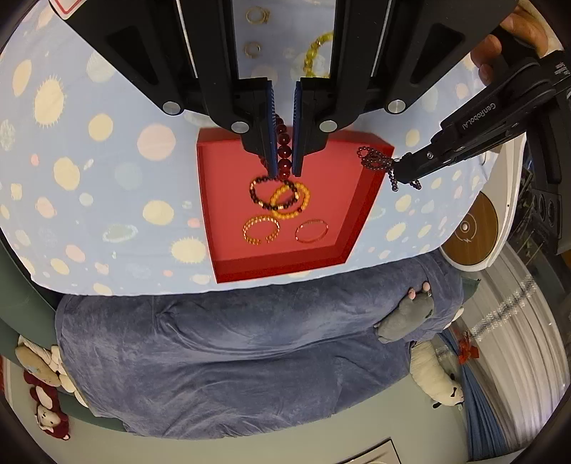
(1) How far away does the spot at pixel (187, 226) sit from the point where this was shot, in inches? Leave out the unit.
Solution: 12.3
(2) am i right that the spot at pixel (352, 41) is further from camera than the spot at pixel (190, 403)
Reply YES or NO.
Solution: NO
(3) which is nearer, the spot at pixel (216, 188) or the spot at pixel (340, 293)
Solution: spot at pixel (216, 188)
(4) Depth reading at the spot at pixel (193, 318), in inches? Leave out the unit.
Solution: 29.5
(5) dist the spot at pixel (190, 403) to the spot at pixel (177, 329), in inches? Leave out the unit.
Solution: 23.4
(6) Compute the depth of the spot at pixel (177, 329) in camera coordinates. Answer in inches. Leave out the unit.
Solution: 28.2
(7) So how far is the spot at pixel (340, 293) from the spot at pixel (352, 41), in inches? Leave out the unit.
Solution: 38.2
